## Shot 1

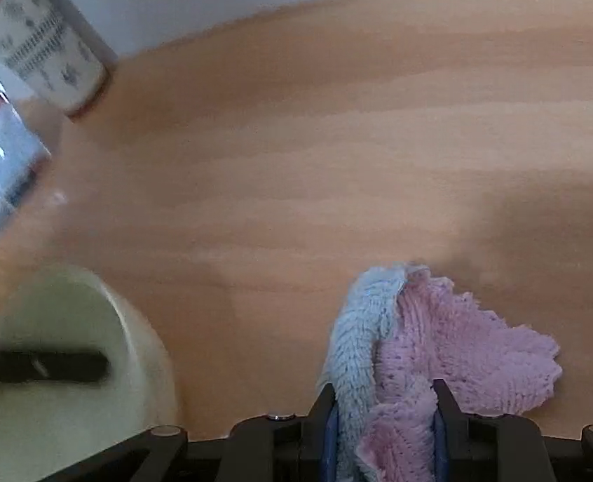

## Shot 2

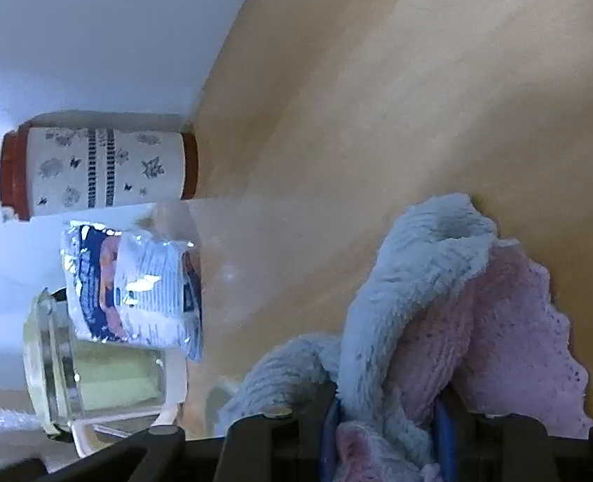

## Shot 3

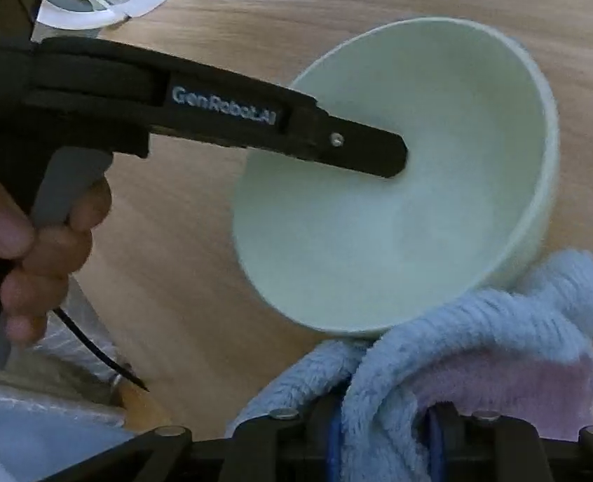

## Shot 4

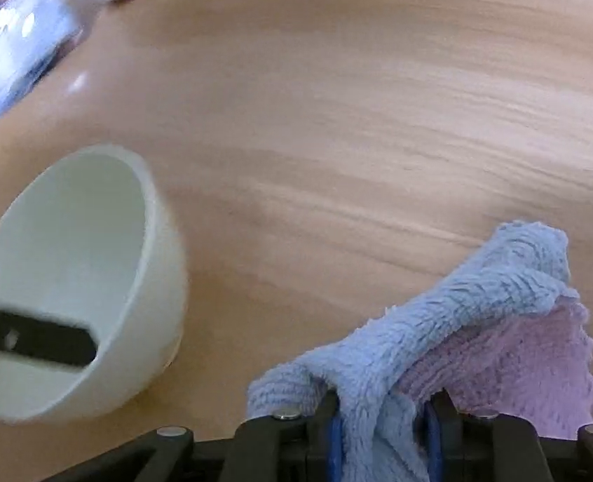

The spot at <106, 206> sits 23.7 cm from the camera.
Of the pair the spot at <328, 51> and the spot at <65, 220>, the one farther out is the spot at <328, 51>.
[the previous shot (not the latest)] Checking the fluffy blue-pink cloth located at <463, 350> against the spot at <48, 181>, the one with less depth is the fluffy blue-pink cloth located at <463, 350>.
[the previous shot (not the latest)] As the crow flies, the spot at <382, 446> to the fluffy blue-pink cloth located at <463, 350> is 2.8 cm.
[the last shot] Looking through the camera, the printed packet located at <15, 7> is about 42.6 cm away.
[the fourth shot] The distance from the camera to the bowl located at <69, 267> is 24.9 cm.
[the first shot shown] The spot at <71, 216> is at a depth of 40.9 cm.
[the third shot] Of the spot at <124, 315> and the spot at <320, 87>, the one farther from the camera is the spot at <124, 315>.
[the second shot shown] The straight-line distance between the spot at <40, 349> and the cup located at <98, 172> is 22.3 cm.
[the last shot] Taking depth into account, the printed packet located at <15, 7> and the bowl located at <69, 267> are 34.2 cm apart.
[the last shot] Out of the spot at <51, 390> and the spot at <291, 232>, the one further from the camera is the spot at <291, 232>.
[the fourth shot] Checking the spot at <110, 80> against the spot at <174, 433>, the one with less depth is the spot at <174, 433>.
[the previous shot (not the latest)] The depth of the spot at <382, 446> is 10.8 cm.
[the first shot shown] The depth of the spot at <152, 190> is 36.2 cm.
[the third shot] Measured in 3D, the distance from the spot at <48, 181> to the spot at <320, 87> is 10.3 cm.
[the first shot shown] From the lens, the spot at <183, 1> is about 42.1 cm away.
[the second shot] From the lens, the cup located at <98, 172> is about 42.4 cm away.
